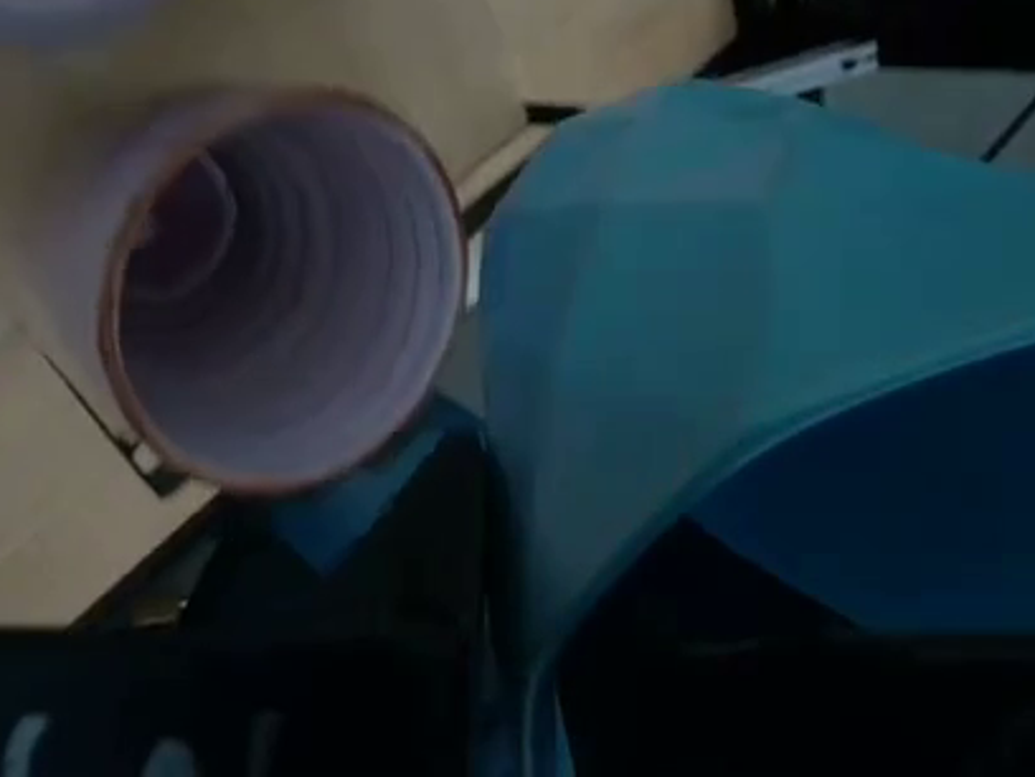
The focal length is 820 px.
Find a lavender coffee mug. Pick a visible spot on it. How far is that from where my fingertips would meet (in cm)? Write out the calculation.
Where the fingertips would meet: pixel (516, 470), depth ≈ 11.0 cm
Lavender coffee mug: pixel (257, 255), depth ≈ 24.4 cm
Forward = object depth - fingertip depth = 24.4 - 11.0 = 13.4 cm
Right of the fingertips ≈ -6.4 cm
Down from the fingertips ≈ -4.0 cm
Straight-line distance = sqrt(forward^2 + right^2 + down^2) = sqrt(13.4^2 + (-6.4)^2 + (-4.0)^2) = 15.4 cm
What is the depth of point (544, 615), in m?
0.076
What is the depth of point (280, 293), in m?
0.236
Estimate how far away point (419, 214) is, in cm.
19.7
